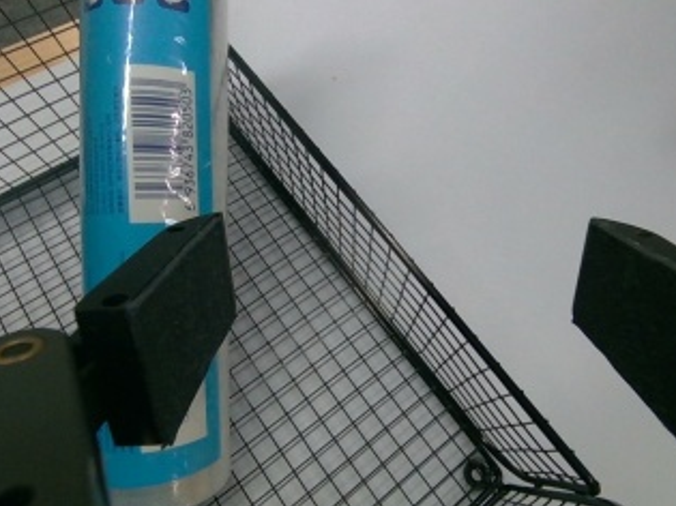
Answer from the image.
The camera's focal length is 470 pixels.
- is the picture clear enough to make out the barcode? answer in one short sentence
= yes, it's a bit soft and grainy but the barcode is easy to make out.
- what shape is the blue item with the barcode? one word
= cylinder
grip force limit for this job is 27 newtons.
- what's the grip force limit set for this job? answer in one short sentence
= the grip force limit is 27 newtons.
- depth of the spot at column 552, row 324
Answer in centimeters. Round it. Just the number.
= 28
- Say the depth of the tube at column 153, row 191. Answer in centimeters. Round it. Just the number.
= 18
- What distance is the spot at column 142, row 78 from the camera at, in centimeters? Round it. Just the number.
= 18
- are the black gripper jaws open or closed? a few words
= open, spread apart
- The spot at column 552, row 324 and the tube at column 153, row 191: distance, in centimeters? Round it. Just the number.
= 23
